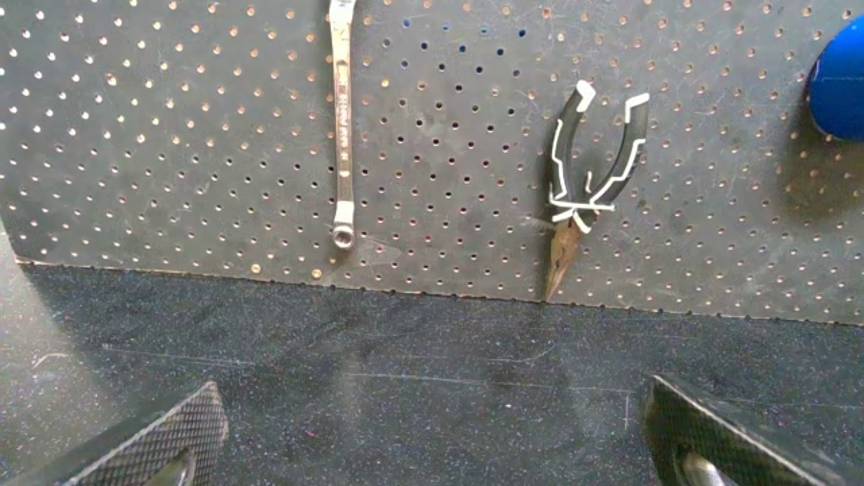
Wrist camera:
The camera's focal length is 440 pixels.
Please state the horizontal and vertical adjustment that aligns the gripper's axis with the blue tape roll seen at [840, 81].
Go 260 mm right and 42 mm up.
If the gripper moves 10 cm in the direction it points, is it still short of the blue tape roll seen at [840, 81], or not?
yes
